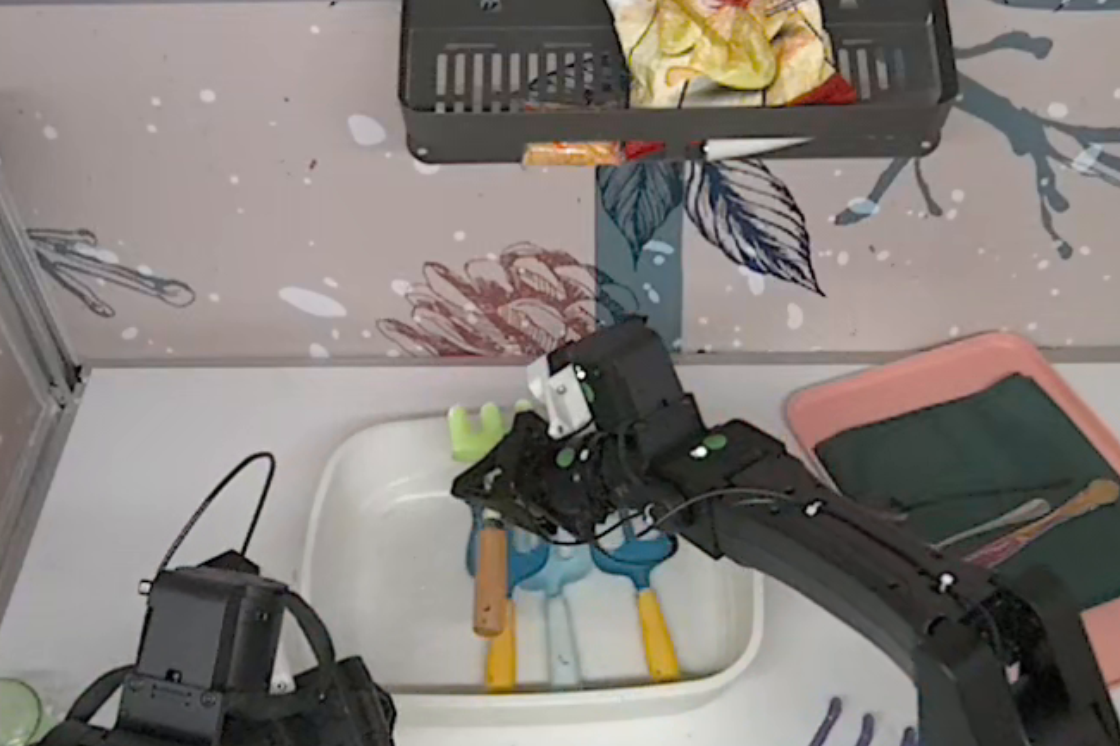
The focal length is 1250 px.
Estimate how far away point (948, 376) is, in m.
1.214
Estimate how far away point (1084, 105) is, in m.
1.097
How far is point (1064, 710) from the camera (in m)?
0.650
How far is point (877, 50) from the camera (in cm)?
95.6
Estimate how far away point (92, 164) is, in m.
1.117
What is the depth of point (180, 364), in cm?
126.3
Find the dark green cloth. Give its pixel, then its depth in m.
(941, 469), 1.165 m
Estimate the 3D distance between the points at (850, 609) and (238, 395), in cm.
71.2
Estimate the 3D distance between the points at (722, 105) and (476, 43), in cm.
20.3
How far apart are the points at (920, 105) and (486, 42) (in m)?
0.332
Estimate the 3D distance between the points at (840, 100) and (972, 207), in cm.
29.5
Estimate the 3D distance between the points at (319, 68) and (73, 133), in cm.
24.0
